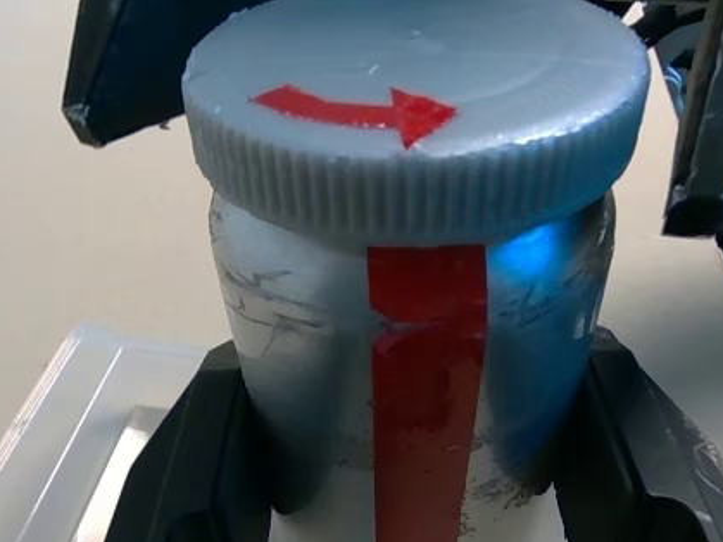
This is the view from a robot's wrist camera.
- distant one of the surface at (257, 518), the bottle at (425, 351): the surface at (257, 518)
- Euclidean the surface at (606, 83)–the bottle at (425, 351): 33 millimetres
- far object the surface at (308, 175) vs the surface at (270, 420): the surface at (270, 420)
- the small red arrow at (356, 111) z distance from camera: 68 millimetres
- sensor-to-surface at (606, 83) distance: 70 millimetres
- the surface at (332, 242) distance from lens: 69 millimetres
